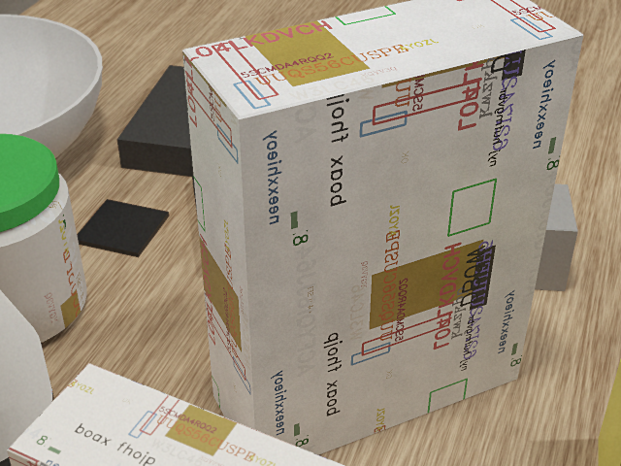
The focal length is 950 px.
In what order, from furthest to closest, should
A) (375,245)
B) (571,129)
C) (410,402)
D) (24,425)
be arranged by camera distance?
1. (571,129)
2. (410,402)
3. (375,245)
4. (24,425)

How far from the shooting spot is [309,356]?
1.406ft

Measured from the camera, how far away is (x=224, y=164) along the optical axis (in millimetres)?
370

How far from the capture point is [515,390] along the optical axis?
0.51 metres

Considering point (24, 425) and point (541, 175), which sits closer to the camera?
point (24, 425)

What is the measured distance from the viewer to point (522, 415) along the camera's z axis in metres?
0.50

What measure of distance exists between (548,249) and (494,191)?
0.481ft

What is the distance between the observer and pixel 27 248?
491mm

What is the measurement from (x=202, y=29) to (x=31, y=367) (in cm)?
57.0

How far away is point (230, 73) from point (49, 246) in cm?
18.8

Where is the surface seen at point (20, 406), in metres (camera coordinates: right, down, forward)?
(-0.099, 0.059, 0.324)

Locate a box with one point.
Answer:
[375,209]

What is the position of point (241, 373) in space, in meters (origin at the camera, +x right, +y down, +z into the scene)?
(-0.032, 0.064, 0.436)

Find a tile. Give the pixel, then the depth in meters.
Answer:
(121, 227), 0.615 meters

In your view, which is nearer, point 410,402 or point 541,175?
point 541,175

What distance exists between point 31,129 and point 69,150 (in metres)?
0.10

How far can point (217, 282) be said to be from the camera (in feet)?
1.41

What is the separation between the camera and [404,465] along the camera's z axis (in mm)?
470

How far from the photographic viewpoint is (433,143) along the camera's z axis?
1.272ft
